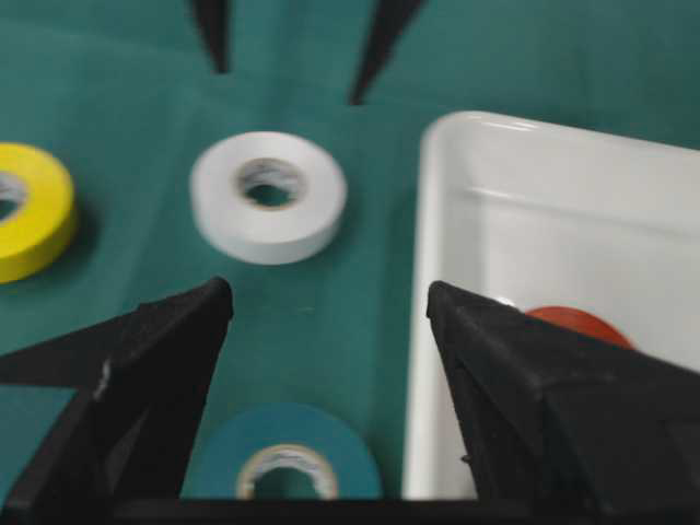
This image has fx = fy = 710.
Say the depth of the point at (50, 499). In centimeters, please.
Approximately 7.7 cm
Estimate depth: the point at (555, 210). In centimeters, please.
Approximately 40.5 cm
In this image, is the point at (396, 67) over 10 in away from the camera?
Yes
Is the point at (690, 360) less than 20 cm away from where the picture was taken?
No
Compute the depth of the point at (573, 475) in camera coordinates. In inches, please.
Approximately 3.4 in
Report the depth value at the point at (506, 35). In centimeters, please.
Approximately 50.2 cm
